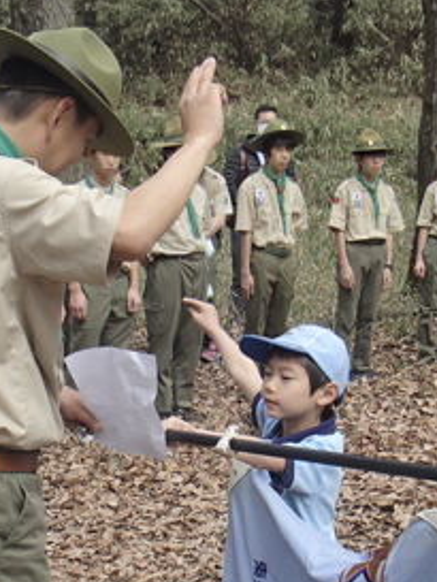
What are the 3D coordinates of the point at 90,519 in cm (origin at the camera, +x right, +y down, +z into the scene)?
(-92, 163, 742)

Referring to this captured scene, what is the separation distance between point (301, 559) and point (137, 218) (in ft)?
3.68

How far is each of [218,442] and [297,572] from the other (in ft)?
1.48

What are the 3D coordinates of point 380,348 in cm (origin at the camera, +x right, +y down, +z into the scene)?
(187, 67, 1212)

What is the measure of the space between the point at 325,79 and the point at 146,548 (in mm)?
18281

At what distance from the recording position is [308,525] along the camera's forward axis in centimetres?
313

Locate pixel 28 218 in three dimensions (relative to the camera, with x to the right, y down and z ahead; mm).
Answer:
(-469, -176, 2637)

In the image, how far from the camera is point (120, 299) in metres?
9.36

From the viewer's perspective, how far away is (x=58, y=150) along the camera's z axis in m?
2.96

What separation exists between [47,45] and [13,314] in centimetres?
70

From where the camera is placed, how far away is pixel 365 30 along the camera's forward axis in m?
24.4

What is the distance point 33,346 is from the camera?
285cm

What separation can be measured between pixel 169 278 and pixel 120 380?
6609mm

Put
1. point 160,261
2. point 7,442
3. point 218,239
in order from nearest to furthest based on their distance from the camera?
point 7,442, point 160,261, point 218,239

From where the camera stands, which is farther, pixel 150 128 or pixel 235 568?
pixel 150 128

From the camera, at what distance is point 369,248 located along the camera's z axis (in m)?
11.3

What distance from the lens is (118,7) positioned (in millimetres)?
24473

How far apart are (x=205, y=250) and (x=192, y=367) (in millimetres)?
1102

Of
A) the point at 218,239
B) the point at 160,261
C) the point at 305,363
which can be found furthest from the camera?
the point at 218,239

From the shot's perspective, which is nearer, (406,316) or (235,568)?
(235,568)

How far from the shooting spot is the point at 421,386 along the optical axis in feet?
35.0

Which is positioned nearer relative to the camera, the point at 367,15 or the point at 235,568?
the point at 235,568

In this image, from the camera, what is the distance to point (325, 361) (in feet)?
11.5
